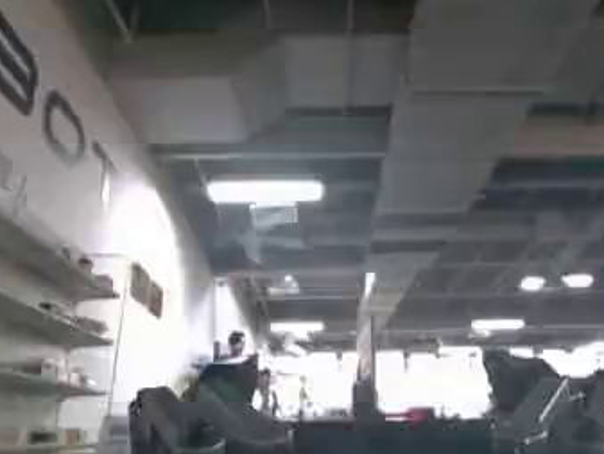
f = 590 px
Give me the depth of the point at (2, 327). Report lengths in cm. 268.0 cm
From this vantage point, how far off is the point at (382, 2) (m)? 3.845 m
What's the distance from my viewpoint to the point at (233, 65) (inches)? 154.9 in
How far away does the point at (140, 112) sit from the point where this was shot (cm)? 429.3 cm
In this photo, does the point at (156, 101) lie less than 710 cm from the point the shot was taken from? Yes
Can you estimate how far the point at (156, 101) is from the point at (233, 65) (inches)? 25.4 in
